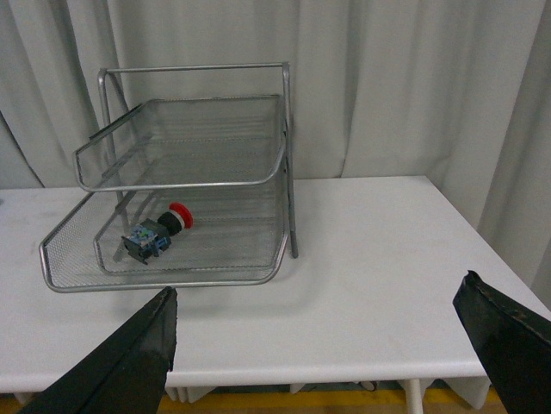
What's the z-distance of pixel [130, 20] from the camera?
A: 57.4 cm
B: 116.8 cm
A

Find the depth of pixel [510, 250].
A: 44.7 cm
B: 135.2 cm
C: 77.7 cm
C

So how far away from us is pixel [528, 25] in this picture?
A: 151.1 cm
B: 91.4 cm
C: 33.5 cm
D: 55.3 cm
D

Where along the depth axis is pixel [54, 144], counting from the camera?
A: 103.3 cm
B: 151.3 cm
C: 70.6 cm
C

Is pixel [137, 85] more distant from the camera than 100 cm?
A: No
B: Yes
A

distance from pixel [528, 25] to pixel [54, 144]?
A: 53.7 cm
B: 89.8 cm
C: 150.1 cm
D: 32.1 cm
B

